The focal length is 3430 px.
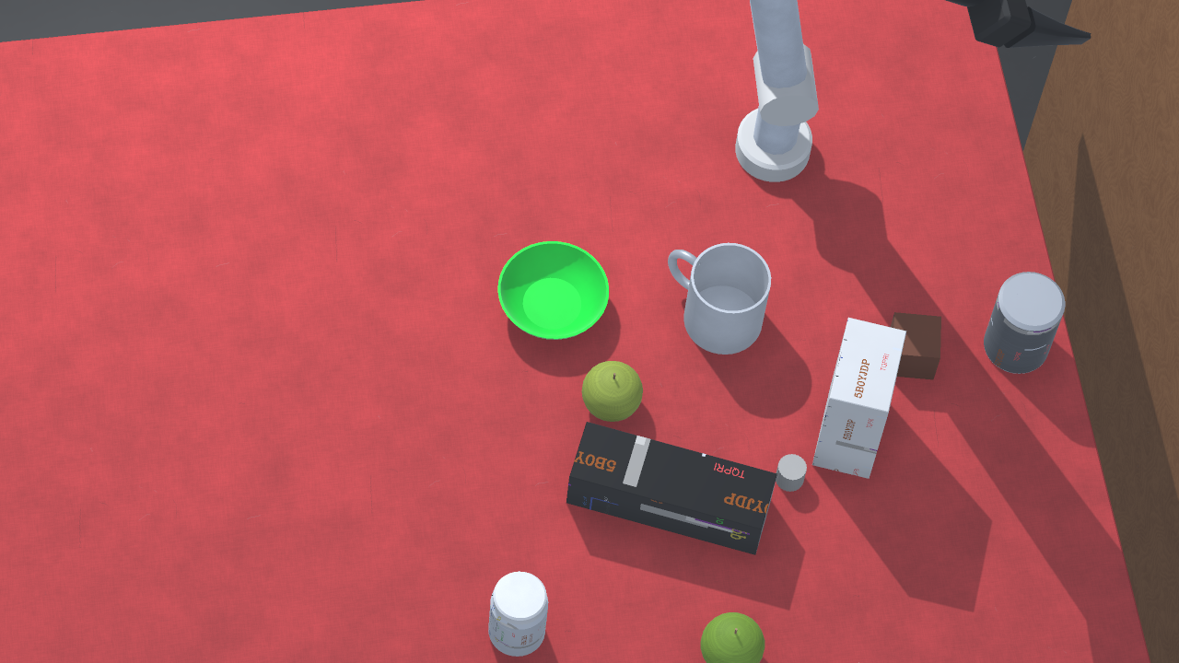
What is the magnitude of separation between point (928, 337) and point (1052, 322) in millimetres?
140

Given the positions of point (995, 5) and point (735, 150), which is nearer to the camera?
point (995, 5)

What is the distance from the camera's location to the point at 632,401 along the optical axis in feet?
12.30

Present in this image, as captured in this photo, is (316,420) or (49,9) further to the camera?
(49,9)

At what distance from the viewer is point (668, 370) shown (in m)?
3.82

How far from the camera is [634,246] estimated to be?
12.784 feet

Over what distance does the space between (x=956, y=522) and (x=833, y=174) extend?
45.5 centimetres

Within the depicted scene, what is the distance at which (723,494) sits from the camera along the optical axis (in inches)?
144.90

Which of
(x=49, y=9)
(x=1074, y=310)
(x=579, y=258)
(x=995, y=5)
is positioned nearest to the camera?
(x=995, y=5)

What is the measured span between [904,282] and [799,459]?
27.7 centimetres

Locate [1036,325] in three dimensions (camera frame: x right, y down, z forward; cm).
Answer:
(48.9, -0.7, 375.1)

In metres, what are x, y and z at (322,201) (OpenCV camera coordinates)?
(-0.303, -0.148, 3.901)

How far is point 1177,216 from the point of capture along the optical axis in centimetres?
394.7

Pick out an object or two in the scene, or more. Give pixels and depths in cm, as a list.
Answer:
- can [1023, 322]: 375.2 cm
- jar [518, 614]: 356.7 cm

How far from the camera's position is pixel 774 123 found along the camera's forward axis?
384.2 cm

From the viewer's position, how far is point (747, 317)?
3769mm

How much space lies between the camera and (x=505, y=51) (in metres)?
4.01

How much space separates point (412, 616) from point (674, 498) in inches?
12.11
